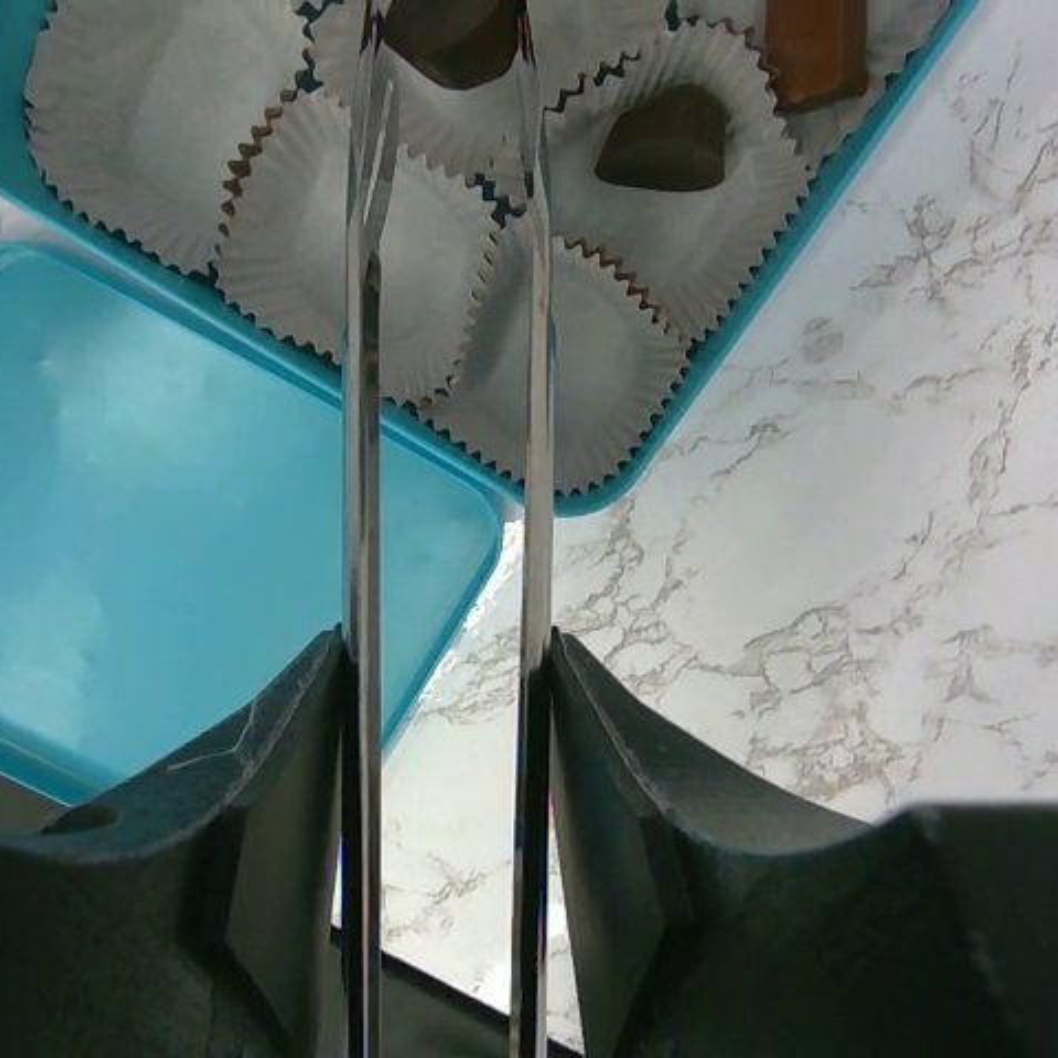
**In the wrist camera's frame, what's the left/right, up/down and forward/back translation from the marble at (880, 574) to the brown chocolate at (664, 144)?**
8.4 centimeters left, 11.3 centimeters up, 5.8 centimeters back

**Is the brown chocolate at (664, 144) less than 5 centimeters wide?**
Yes

